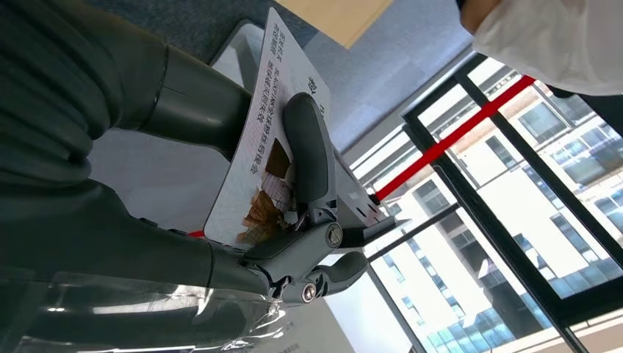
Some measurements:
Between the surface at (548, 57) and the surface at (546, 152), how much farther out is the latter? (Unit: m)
around 1.91 meters
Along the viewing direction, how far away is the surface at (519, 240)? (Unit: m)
around 2.62 meters
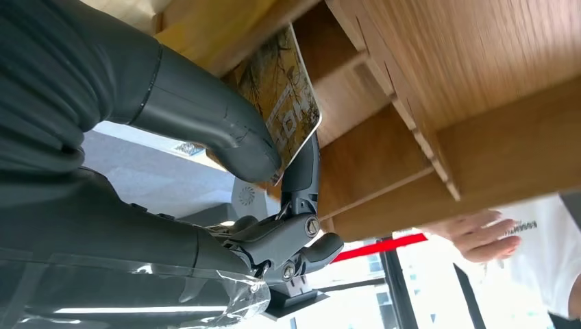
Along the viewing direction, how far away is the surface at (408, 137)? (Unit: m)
around 0.19 meters
